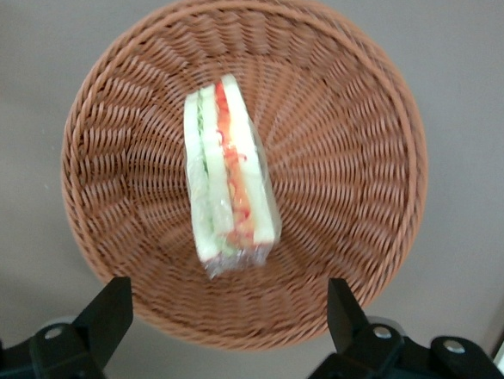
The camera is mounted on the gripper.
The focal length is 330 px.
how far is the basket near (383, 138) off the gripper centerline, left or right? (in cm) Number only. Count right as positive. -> 11.8
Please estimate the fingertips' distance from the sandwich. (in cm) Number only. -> 7.0
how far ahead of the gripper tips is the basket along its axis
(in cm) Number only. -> 12.6
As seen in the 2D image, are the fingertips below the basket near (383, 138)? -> yes
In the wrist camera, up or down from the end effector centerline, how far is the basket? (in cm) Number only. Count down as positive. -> -6.4
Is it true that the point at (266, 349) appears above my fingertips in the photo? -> no
